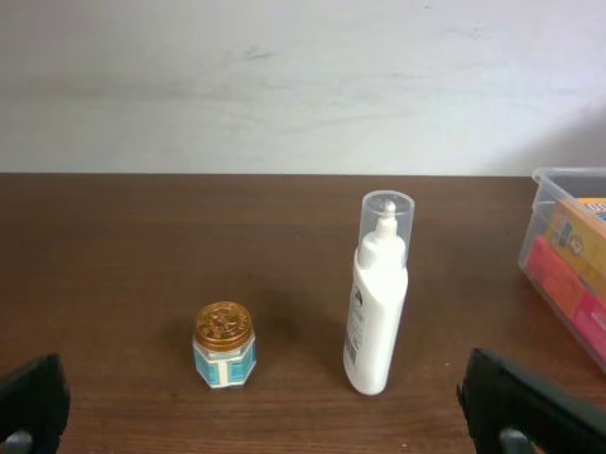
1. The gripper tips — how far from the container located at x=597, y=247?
335 millimeters.
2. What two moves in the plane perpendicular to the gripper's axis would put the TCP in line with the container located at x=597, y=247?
Right by 254 millimeters, then down by 79 millimeters.
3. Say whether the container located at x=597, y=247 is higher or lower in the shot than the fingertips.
Higher.
